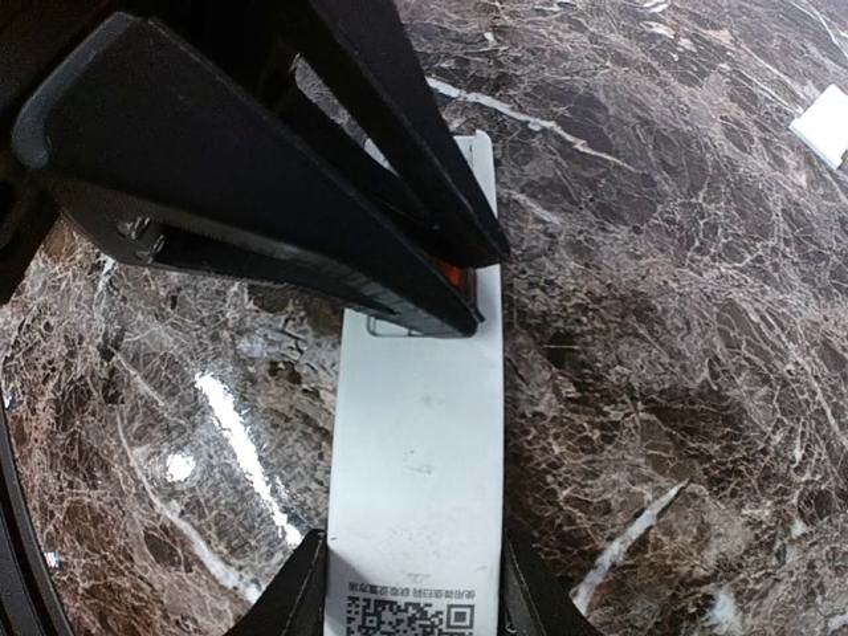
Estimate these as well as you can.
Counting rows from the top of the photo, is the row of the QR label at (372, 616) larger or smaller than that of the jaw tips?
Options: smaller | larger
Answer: larger
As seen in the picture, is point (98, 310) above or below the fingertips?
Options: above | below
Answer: above
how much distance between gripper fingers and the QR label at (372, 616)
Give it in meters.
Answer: 0.019m
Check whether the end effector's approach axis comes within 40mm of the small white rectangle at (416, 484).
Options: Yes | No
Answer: Yes
